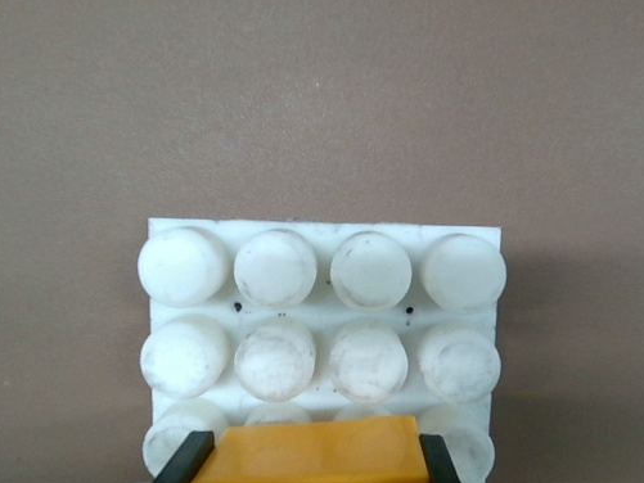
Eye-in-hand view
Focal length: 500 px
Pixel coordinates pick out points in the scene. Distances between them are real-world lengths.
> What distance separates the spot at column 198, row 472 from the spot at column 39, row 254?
Close to 4.2 inches.
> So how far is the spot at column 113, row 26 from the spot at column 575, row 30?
About 6.6 inches apart.
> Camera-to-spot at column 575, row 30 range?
About 7.1 inches.
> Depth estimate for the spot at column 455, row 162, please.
I'd estimate 7.3 inches.
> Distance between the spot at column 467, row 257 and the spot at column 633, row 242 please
I get 2.8 inches.
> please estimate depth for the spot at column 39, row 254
Depth: 7.6 inches.
